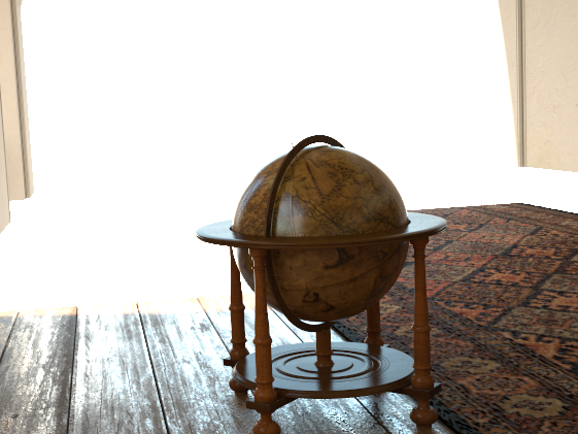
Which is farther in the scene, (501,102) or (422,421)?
(501,102)

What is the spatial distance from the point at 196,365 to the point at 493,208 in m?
8.41

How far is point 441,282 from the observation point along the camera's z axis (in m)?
8.06

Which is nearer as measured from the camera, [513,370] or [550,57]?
[513,370]

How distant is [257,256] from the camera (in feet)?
14.0

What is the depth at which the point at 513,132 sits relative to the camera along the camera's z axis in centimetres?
2168

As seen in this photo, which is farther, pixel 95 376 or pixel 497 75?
pixel 497 75

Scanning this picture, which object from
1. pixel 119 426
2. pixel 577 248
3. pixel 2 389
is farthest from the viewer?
pixel 577 248

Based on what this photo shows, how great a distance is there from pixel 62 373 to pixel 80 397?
0.55m

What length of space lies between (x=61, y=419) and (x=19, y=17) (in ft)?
54.1

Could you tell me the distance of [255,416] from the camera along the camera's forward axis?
4.76 meters

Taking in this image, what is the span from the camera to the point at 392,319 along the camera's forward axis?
676 centimetres

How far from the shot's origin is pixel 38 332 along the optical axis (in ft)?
22.3

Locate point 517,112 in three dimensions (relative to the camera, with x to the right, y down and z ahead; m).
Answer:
(5.15, -2.36, 21.40)

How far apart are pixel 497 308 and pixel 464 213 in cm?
600

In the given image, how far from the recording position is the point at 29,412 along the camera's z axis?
4.90 metres

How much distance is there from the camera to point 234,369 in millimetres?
4826

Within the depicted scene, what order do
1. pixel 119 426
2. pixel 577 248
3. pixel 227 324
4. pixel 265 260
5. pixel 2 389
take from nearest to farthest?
1. pixel 265 260
2. pixel 119 426
3. pixel 2 389
4. pixel 227 324
5. pixel 577 248

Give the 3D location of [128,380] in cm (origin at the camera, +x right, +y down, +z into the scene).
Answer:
(-97, 99, 546)

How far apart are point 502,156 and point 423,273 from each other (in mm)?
18475

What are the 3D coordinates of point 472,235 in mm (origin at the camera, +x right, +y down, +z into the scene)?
(2097, 216, 10812)

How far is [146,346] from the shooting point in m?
6.32

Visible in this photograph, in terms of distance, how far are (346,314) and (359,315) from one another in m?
2.33
